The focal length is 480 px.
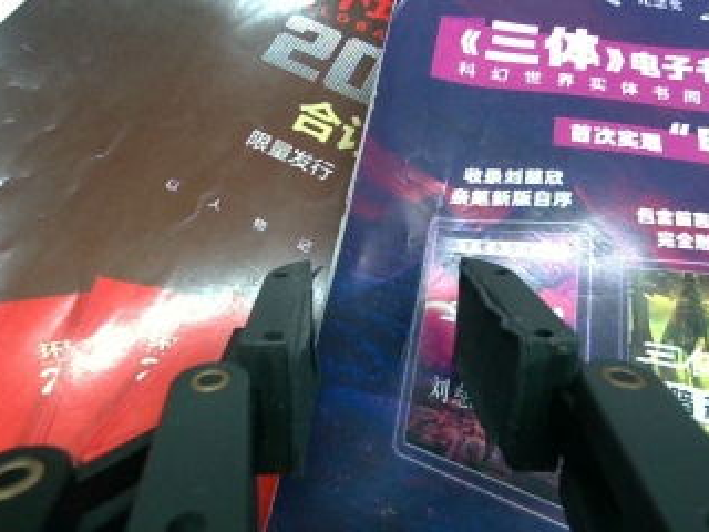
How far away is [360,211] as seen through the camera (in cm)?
12.5

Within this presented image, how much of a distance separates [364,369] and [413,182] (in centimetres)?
5.2

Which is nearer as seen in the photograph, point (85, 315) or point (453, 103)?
point (85, 315)

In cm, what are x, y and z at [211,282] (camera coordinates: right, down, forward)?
(-3.4, 0.4, 11.5)

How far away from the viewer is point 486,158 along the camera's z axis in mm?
134

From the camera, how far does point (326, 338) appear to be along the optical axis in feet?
0.33

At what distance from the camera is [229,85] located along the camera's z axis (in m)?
0.14

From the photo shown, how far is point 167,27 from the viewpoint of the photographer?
14.1 cm

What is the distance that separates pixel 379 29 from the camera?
0.493ft

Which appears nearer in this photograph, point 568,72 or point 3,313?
point 3,313

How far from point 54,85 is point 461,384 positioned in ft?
0.43

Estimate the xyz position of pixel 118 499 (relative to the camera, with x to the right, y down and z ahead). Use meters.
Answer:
(-0.030, 0.030, 0.060)

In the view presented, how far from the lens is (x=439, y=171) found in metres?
0.13

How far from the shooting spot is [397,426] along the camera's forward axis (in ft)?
0.35

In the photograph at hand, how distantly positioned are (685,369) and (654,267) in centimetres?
2.6

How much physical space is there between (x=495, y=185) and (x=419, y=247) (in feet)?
0.09

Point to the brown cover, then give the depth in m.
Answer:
(100, 167), 0.123 m

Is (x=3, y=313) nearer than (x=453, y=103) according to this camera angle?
Yes

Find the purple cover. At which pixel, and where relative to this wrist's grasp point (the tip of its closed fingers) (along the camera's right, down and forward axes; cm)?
(588, 167), offset (5.7, -3.5, 2.1)
